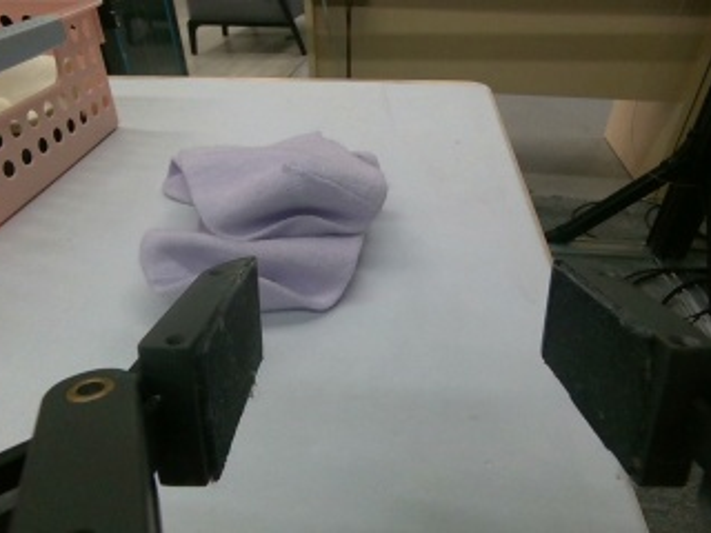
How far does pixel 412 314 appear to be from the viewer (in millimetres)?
188

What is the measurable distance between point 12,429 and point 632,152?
2017mm

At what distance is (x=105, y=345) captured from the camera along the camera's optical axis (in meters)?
0.180

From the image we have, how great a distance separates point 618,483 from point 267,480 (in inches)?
3.79

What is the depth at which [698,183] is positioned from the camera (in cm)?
116.3

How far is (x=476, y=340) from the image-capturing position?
175 millimetres

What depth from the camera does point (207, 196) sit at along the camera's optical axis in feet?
0.644

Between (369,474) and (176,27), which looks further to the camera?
(176,27)

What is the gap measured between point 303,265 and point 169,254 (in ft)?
0.169

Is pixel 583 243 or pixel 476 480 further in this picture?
pixel 583 243

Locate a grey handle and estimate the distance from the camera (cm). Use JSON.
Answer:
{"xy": [12, 45], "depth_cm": 22.9}

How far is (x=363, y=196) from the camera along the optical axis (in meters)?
0.198

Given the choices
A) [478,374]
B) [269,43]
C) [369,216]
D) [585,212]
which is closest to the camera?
[478,374]

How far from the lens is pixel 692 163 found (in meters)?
1.141

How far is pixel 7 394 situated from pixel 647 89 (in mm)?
1737

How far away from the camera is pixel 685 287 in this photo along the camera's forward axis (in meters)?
1.198

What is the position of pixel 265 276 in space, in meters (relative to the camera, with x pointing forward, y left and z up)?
(0.190, 0.035, -0.004)

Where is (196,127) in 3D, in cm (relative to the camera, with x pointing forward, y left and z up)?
(35.7, 11.7, 10.2)
